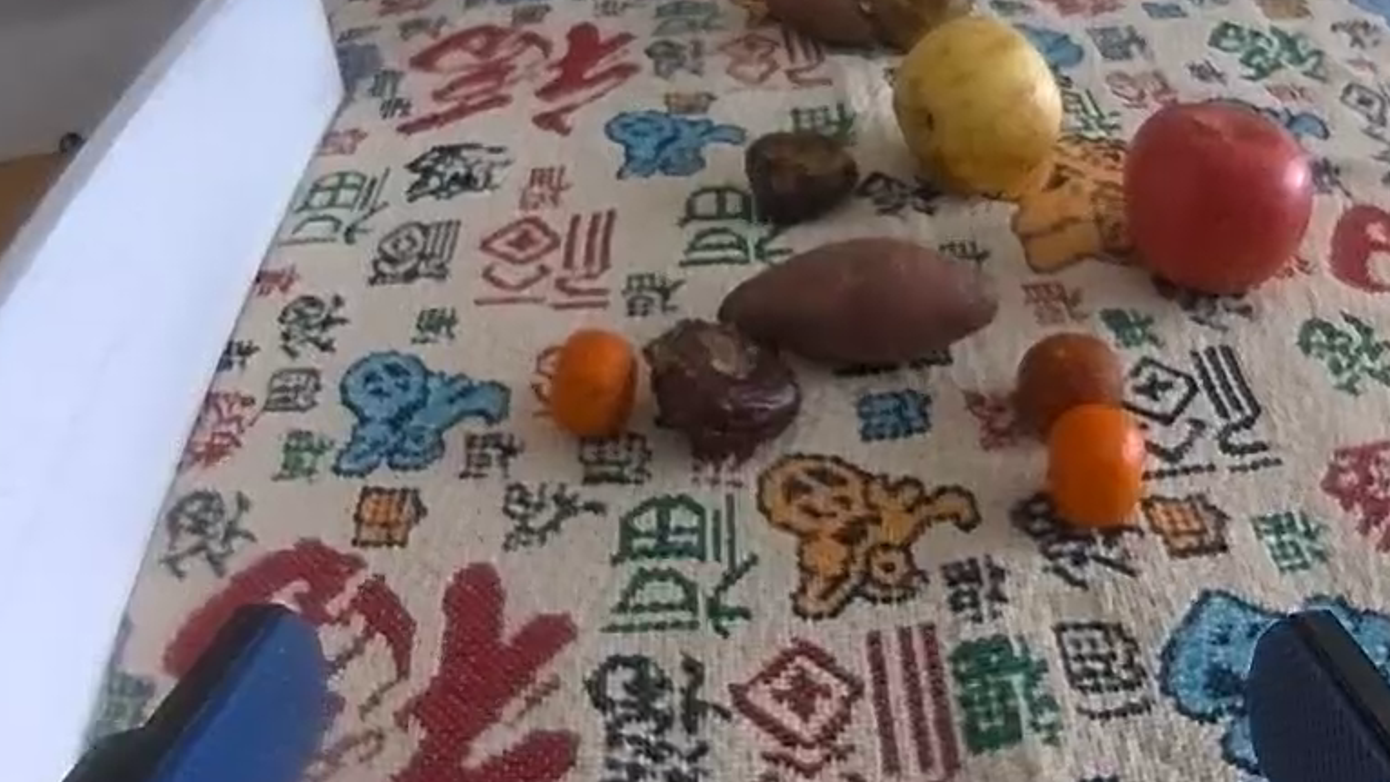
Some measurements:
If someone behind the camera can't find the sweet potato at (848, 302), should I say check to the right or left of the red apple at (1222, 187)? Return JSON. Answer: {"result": "left"}
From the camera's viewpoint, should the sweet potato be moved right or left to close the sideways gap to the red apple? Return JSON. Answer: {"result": "right"}
